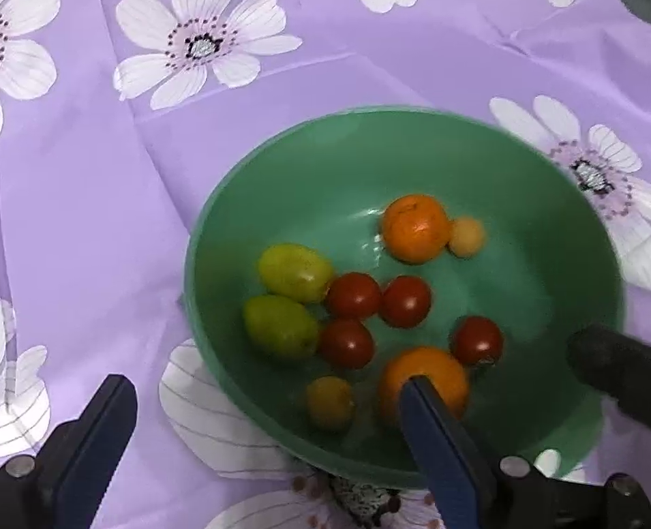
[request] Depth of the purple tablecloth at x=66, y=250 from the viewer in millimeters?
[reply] 277 mm.
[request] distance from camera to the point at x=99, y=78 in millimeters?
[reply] 410 mm.
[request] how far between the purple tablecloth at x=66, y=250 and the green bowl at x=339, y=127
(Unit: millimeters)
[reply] 223 mm.
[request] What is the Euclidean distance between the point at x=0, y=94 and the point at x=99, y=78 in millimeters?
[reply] 128 mm.
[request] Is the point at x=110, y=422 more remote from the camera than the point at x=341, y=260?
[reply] No.
